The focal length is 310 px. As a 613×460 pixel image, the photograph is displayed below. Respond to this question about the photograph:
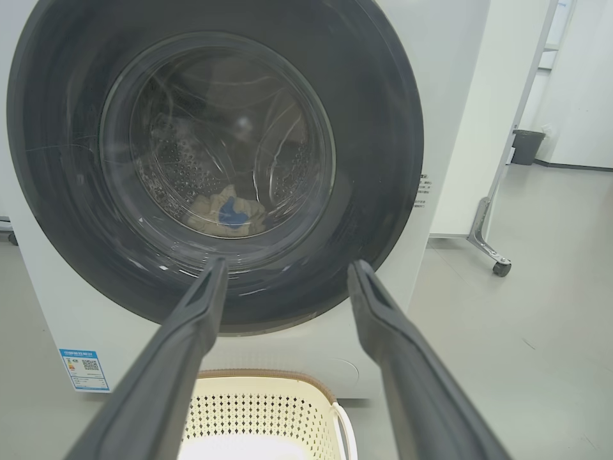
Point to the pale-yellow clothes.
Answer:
[225,214]

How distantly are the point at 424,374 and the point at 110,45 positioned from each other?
1.330 ft

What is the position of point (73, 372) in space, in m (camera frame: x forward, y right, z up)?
(0.537, -0.426, -0.262)

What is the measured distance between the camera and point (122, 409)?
54 mm

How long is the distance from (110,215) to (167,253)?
0.307 feet

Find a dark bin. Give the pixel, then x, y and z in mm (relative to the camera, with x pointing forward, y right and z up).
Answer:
(526, 147), at (3168, 2191, 825)

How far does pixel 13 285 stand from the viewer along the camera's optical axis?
2.829ft

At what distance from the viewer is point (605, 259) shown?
1350mm

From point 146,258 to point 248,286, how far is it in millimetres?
149

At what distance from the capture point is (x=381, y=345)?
8.4cm

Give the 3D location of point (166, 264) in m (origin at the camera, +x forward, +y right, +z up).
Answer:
(0.436, -0.201, -0.050)

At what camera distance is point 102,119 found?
1.175 ft

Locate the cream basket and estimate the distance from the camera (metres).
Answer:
(261, 408), 0.534 metres

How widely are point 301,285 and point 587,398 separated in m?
0.736

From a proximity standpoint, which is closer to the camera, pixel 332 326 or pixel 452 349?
pixel 332 326

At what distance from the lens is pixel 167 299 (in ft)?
1.400

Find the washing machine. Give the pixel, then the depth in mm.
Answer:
[433, 94], 369 mm

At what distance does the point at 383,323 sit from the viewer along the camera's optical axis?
0.082m

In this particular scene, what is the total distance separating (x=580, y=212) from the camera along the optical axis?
1916 millimetres

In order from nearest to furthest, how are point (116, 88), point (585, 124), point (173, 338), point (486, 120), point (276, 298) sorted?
point (173, 338), point (116, 88), point (276, 298), point (486, 120), point (585, 124)

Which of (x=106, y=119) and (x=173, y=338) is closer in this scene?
(x=173, y=338)
